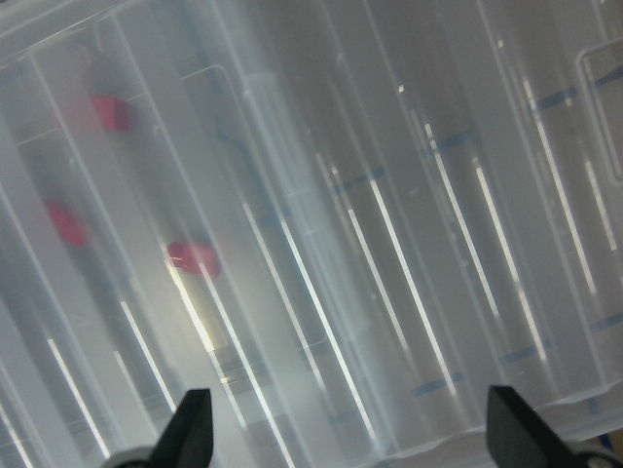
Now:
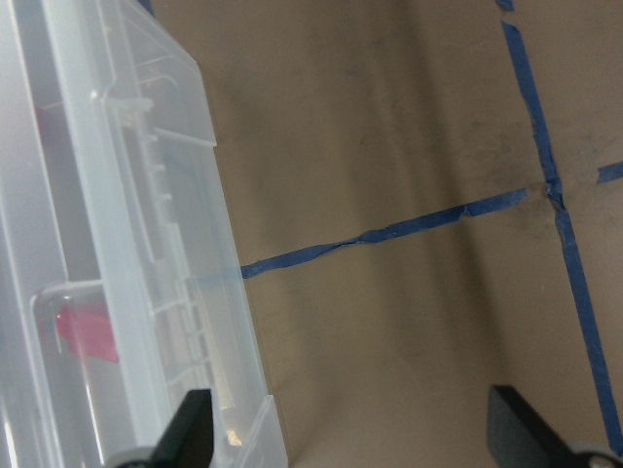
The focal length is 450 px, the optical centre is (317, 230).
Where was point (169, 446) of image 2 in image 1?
on the gripper
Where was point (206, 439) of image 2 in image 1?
on the gripper
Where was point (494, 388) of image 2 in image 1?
on the gripper
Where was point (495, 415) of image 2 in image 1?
on the gripper
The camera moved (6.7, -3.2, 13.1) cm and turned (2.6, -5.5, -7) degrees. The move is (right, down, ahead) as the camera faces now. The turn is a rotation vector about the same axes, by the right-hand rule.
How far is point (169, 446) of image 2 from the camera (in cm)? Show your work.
Match in image 1: it moves with the camera, so can't triangulate
Estimated depth ≈ 11.2 cm
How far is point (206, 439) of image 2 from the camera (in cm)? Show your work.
Match in image 1: it moves with the camera, so can't triangulate
Estimated depth ≈ 13.8 cm
